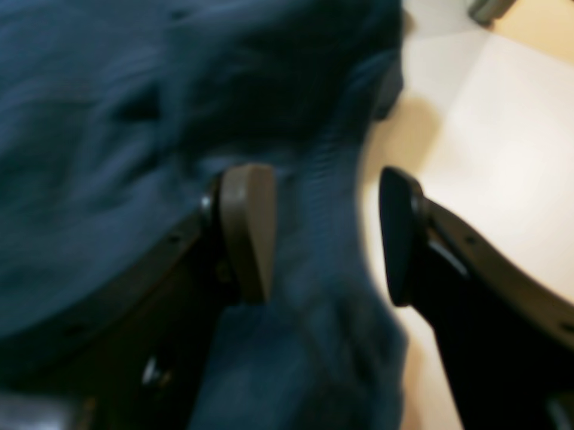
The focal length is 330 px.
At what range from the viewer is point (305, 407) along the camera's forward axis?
0.461ft

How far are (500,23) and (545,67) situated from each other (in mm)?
50

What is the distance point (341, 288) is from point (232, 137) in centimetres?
9.1

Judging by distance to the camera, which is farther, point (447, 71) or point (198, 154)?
point (447, 71)

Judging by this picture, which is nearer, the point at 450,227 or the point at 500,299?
the point at 500,299

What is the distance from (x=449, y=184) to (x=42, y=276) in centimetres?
21.3

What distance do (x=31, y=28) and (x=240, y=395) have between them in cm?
21.5

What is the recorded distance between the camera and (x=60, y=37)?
0.614 ft

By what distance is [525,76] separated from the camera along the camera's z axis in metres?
0.233

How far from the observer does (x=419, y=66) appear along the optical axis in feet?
0.725

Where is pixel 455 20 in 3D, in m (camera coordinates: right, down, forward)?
(0.131, -0.151, 0.240)

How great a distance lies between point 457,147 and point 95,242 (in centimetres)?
20.9

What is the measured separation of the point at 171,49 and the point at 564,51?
30.6 cm

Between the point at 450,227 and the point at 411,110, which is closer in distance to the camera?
the point at 450,227

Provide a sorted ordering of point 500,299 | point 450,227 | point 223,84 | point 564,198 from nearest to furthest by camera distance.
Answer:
point 500,299
point 450,227
point 223,84
point 564,198

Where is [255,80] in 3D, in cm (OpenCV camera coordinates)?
(-1.3, -5.9, 14.6)

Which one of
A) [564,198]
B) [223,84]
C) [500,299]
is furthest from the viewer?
[564,198]

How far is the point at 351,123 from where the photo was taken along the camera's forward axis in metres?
0.167

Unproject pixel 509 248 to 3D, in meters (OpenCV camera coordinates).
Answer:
(0.137, 0.021, 0.186)

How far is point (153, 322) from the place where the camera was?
0.221ft

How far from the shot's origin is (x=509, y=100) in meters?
0.223

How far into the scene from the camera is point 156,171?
169mm

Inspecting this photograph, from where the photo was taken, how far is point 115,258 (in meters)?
0.154
